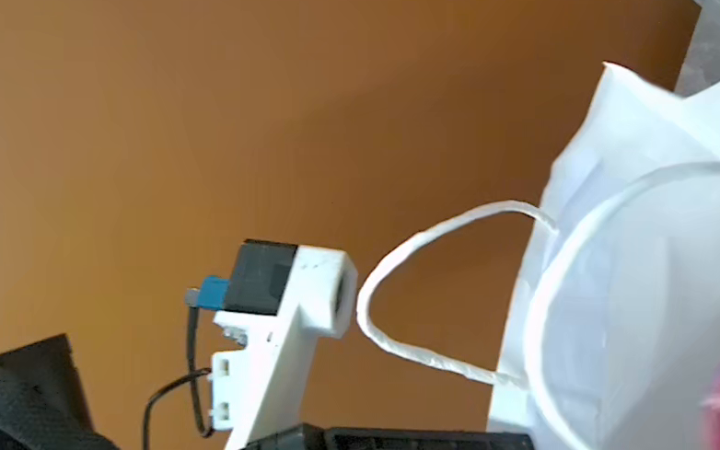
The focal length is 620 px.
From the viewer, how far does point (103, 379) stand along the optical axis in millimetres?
506

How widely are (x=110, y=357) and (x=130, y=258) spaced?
0.220 ft

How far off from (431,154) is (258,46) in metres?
0.16

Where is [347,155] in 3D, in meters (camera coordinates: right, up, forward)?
(-0.004, 0.055, 0.537)

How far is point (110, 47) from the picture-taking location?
482 millimetres

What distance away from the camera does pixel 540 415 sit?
25.3 cm

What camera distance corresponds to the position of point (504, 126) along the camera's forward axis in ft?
1.89

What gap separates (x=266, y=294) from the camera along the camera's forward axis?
10.70 inches

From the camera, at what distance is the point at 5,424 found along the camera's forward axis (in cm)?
23.4

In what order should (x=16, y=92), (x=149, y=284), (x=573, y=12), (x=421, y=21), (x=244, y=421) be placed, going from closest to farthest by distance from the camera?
(x=244, y=421)
(x=16, y=92)
(x=149, y=284)
(x=421, y=21)
(x=573, y=12)

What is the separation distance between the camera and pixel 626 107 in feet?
0.82

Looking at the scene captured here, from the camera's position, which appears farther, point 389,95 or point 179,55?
point 389,95

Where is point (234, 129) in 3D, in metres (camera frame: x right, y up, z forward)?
(-0.088, 0.070, 0.511)

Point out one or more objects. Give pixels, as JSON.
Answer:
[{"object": "cord handles", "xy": [536, 340]}]

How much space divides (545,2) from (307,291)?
0.43 metres

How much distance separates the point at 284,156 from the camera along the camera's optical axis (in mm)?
523

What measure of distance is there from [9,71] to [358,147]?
234 millimetres

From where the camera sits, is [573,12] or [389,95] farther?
[573,12]
